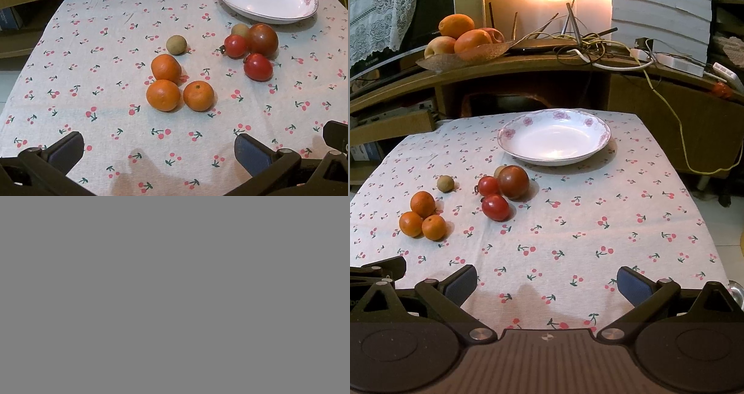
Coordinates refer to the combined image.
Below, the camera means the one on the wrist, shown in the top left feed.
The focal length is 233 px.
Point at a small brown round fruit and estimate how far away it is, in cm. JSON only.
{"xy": [176, 44], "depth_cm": 28.1}
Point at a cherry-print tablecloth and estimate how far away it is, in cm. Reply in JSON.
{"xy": [111, 51], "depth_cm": 30.8}
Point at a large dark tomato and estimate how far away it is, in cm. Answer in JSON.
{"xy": [263, 39], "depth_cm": 25.0}
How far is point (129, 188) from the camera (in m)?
0.184
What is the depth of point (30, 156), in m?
0.084
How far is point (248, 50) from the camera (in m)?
0.274
